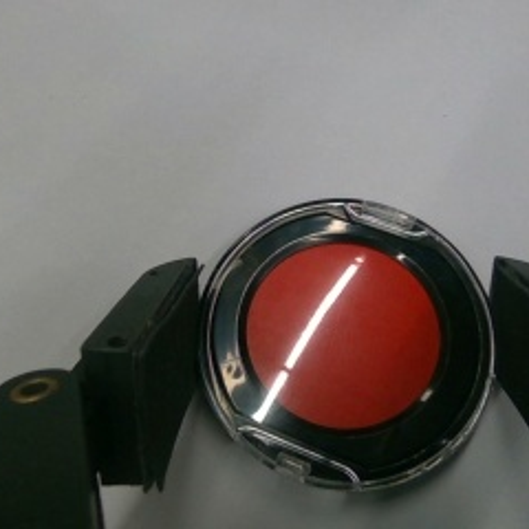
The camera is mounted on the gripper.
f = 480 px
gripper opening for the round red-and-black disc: 5.1 centimeters
